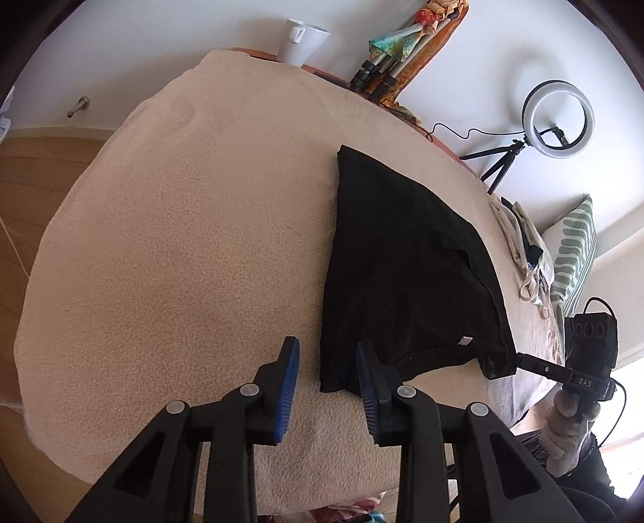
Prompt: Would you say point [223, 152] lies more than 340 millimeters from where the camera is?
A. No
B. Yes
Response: A.

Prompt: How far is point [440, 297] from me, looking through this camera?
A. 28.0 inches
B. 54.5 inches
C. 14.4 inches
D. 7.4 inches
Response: D.

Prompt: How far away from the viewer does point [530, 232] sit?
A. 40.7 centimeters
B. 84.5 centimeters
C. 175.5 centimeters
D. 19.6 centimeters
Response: A.

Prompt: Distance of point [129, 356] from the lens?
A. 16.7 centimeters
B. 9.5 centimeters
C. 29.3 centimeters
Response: B.

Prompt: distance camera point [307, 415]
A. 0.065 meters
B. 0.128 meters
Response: B.

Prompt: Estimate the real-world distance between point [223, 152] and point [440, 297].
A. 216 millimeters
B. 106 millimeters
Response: A.

